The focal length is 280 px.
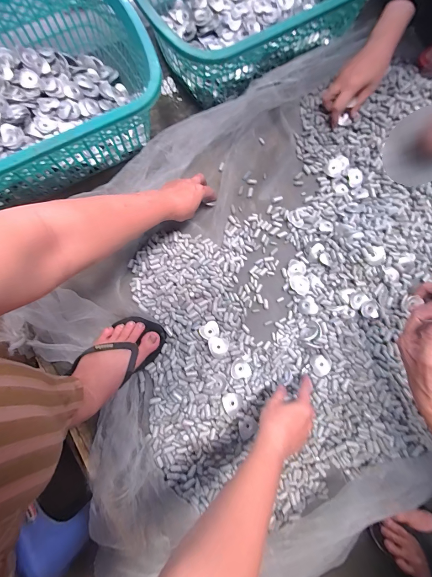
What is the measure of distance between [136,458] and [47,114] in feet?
2.060

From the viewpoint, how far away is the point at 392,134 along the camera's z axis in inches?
20.94

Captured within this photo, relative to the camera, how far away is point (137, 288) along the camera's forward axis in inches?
20.44

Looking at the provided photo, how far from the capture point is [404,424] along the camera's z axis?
0.461 meters

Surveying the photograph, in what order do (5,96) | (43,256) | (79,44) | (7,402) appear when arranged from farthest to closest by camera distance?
(79,44) > (5,96) > (43,256) > (7,402)

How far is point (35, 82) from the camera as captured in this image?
1.754ft

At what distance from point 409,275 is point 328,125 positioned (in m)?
0.346

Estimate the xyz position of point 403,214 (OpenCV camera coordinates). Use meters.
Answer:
(0.361, -0.142, 0.534)

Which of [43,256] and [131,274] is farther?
[131,274]

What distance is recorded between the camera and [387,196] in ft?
1.784

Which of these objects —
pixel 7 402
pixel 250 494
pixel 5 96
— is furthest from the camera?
pixel 5 96

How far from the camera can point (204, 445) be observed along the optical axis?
0.474 metres

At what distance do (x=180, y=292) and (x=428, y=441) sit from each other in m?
0.492

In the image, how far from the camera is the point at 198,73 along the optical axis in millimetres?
501

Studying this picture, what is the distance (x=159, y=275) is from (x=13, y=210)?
10.74 inches

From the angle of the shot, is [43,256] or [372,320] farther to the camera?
[372,320]

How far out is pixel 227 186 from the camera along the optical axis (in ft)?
1.857

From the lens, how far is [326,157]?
0.580 m

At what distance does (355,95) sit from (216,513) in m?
0.687

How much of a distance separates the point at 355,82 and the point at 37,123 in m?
0.585

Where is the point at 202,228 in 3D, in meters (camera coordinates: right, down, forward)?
(-0.025, -0.117, 0.541)

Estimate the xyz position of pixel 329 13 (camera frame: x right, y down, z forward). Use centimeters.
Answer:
(19.2, -46.9, 47.1)

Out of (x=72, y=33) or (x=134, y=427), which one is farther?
(x=72, y=33)
